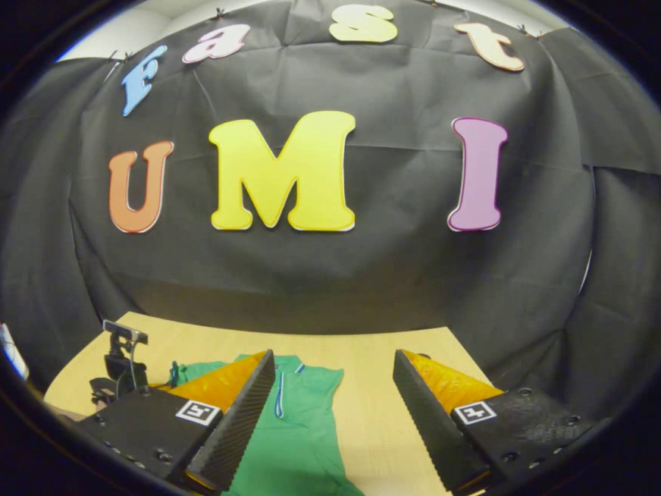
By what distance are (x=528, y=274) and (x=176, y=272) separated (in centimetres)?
102.3

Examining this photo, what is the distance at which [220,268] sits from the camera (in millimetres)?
580

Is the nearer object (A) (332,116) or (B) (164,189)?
(A) (332,116)

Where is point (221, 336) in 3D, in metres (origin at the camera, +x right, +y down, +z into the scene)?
(-0.323, 0.296, 0.619)

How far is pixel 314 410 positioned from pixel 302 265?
37.5 centimetres

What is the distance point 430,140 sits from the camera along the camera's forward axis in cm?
47.3

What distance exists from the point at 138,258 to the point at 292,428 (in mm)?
682

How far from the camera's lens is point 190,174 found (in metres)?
0.528

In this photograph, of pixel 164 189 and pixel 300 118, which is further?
pixel 164 189

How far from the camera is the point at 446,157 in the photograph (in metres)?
0.470

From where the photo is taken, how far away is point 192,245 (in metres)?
0.568

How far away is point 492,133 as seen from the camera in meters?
0.428

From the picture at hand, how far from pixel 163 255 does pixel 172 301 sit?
0.172 m

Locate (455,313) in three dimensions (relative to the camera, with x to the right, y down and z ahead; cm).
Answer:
(37.8, 22.4, 63.3)

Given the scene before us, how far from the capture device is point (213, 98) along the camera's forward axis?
1.561 feet

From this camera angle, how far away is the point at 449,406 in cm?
6.9

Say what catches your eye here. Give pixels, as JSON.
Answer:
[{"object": "shirt", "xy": [294, 438]}]
